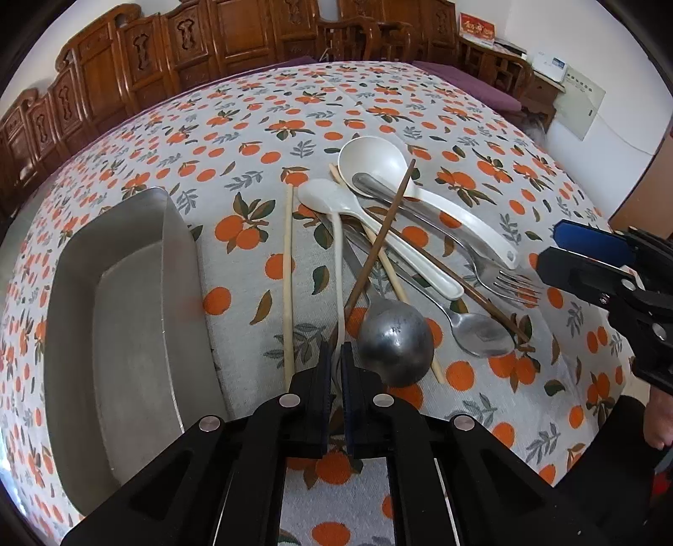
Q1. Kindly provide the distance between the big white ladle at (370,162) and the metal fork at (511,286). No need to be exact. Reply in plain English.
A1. Somewhere around 6in.

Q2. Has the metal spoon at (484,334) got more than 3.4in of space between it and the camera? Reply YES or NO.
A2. YES

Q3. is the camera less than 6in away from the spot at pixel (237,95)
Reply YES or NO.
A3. NO

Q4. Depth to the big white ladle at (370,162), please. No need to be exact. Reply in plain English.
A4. The depth is 8in.

